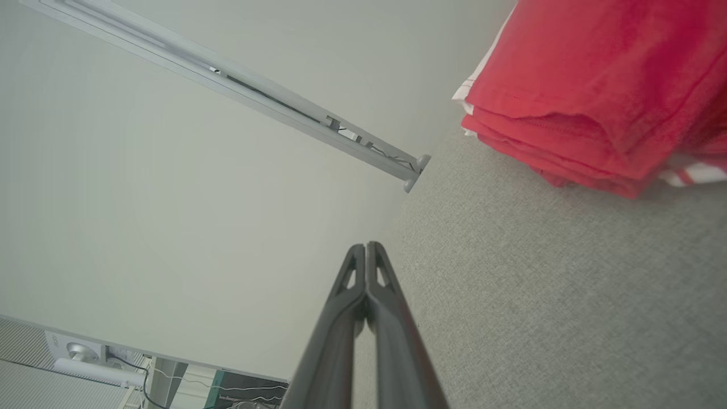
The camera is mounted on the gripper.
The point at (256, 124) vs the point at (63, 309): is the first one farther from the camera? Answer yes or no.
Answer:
no
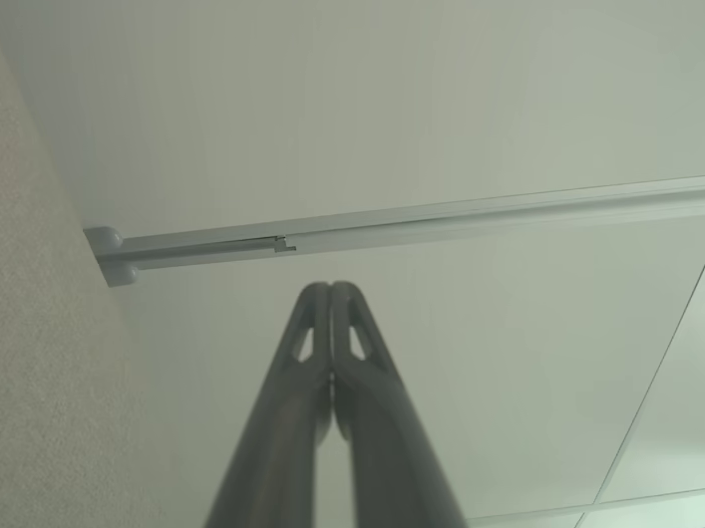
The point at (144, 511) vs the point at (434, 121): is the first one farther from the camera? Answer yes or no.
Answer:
no
